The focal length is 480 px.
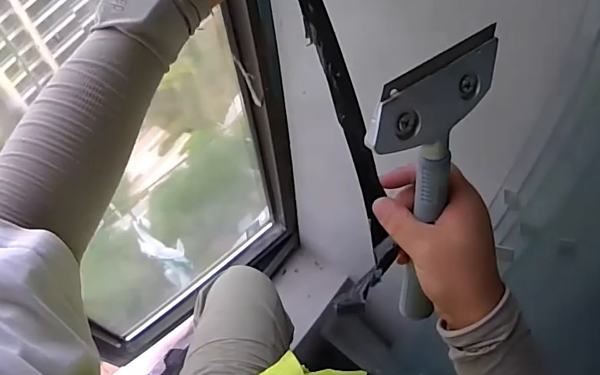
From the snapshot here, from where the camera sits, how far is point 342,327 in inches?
52.01

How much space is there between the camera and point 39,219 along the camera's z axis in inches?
10.02

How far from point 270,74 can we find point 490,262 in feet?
1.553

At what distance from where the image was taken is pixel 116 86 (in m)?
0.289

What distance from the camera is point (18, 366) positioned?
179 millimetres

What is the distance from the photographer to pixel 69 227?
276 millimetres

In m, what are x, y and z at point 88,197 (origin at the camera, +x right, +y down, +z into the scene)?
(-0.135, 0.008, 0.288)

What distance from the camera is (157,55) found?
314mm

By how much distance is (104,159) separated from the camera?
0.293 metres

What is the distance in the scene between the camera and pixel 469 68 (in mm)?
276

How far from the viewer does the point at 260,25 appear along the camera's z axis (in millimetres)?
608

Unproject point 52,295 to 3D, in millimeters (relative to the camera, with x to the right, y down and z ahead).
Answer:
(-133, 63, 236)

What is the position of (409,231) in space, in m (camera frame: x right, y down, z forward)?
(0.073, 0.030, 0.314)
